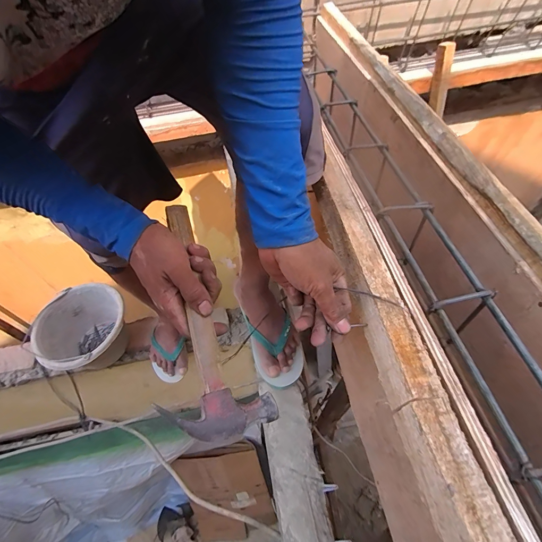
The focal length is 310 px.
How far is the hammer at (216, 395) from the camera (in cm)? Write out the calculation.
Opposite edges: (168, 205), (268, 423)
Actual size parallel to the image plane ≈ 26.5 cm
Size in the image = sqrt((268 - 168)^2 + (423 - 205)^2) = 240 px
Distance = focal length * actual size / size in the image = 310 * 26.5 / 240 = 34.2 cm
